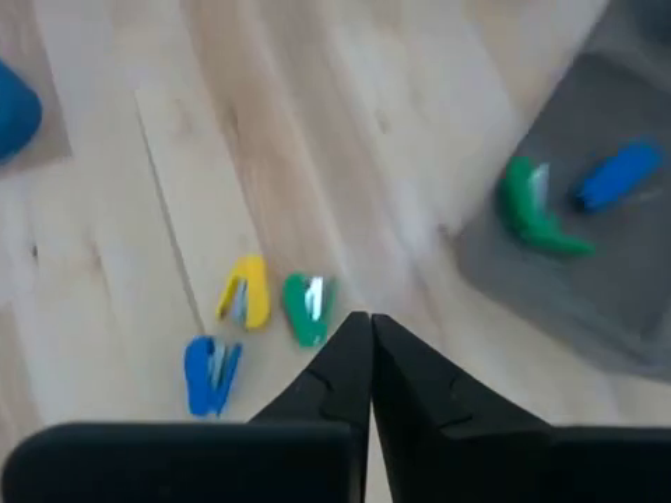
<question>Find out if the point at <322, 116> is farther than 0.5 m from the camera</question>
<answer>No</answer>
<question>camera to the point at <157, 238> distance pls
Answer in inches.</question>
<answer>I'd estimate 10.2 in.</answer>
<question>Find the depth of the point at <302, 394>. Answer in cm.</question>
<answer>Somewhere near 6.6 cm.</answer>
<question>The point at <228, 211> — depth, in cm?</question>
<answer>Roughly 26.3 cm.</answer>
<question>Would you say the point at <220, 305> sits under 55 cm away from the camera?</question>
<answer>Yes</answer>
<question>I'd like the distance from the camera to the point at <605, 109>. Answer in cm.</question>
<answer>Around 28.6 cm.</answer>
